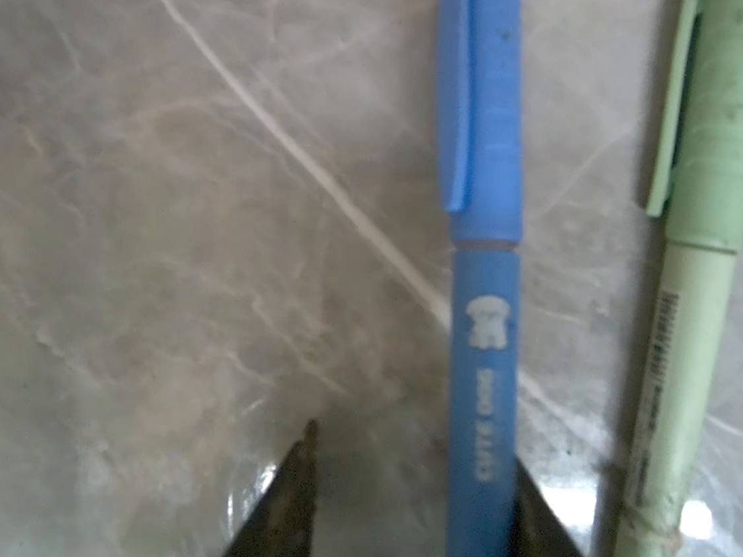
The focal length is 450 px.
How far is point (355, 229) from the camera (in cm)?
9.7
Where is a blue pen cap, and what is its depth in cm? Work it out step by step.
Pixel: (478, 9)
Endpoints: (437, 84), (520, 83)
Apparent size = √((520 - 437)² + (84 - 83)²) = 83 px
Physical size ≈ 1.5 cm
Distance from the camera = focal length × physical size / apparent size = 450 × 1.5 / 83 = 8.1 cm
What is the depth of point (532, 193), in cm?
9.6
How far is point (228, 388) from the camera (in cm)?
9.9
